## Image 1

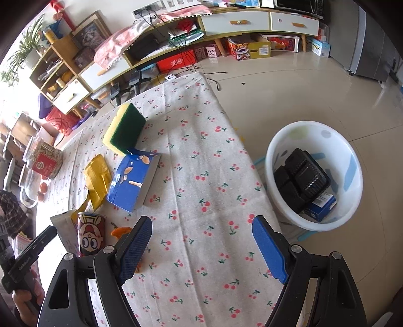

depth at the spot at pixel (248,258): 7 inches
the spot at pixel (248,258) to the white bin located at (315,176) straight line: 7 inches
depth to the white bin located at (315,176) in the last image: 8 inches
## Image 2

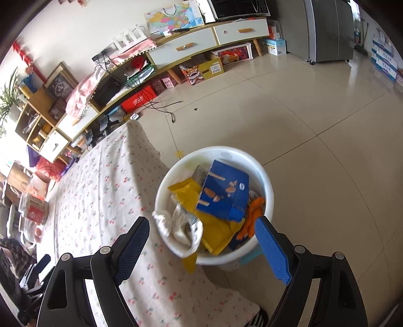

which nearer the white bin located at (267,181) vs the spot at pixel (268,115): the white bin located at (267,181)
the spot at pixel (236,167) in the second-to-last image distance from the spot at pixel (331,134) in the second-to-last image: 8 inches
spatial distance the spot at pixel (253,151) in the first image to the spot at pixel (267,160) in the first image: 14 inches
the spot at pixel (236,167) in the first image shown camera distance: 9 inches
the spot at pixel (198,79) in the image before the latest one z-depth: 13 inches
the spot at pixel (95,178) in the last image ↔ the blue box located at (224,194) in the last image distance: 13 inches
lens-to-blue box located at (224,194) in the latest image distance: 9 inches
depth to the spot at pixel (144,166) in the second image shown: 14 inches
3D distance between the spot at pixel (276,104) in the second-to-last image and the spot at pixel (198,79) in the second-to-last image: 19 inches
